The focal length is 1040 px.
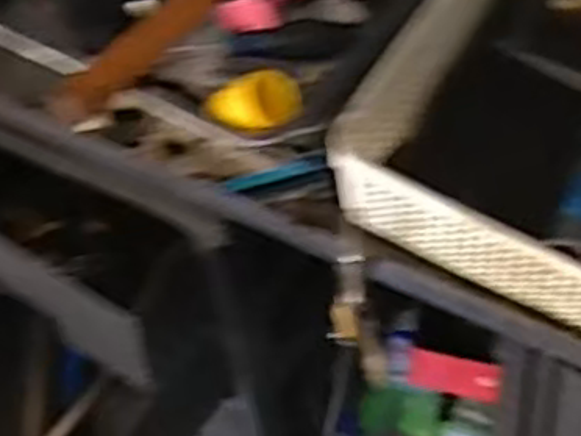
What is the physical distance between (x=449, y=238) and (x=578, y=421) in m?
0.22

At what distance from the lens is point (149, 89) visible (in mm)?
714

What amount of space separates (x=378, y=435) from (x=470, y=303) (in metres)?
0.73

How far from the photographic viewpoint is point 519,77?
75.3cm

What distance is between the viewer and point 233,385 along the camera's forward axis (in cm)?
106.9

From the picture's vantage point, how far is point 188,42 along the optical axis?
0.73m

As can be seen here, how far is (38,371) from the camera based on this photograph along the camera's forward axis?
3.669 ft

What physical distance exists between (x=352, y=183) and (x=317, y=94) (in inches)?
2.67

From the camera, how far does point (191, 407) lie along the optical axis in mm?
1050

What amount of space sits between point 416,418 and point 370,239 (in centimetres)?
74.4

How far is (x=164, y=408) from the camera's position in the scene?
1.02m

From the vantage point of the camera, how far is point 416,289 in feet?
2.33

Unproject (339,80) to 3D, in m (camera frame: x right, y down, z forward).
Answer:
(0.034, -0.094, 0.704)

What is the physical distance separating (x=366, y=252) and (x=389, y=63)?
0.13 m

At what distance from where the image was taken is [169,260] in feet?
3.19

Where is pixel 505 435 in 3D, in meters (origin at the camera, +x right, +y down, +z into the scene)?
(0.187, 0.189, 0.890)

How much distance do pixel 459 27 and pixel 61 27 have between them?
283 millimetres

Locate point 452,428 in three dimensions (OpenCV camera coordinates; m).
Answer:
(0.211, 0.276, 1.341)
